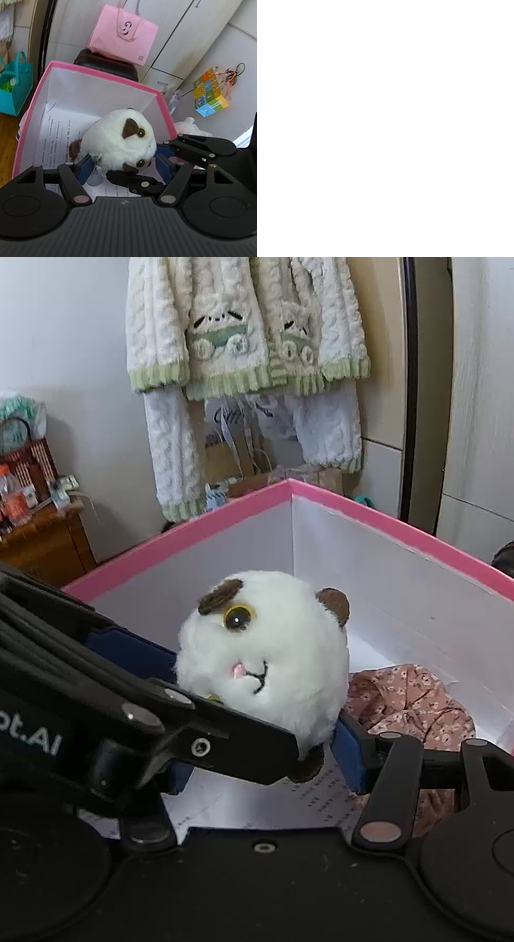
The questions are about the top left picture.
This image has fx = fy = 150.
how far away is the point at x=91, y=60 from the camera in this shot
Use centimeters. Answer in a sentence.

The point at x=91, y=60 has a depth from the camera of 66.9 centimeters.

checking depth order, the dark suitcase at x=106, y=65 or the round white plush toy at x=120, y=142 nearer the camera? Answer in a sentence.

In this photo, of the dark suitcase at x=106, y=65 and the round white plush toy at x=120, y=142, the one closer to the camera is the round white plush toy.

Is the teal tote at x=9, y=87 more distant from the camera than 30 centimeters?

Yep.

